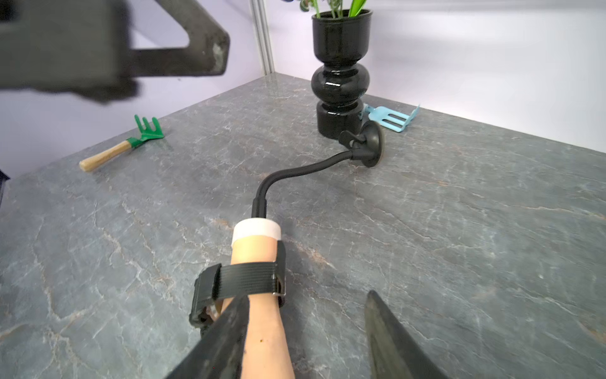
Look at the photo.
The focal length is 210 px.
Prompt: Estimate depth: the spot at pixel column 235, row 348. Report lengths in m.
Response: 0.081

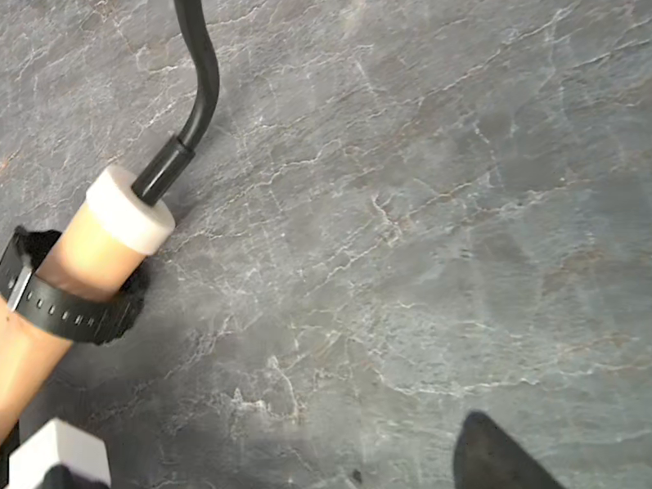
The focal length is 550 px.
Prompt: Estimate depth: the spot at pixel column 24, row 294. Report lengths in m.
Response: 0.249

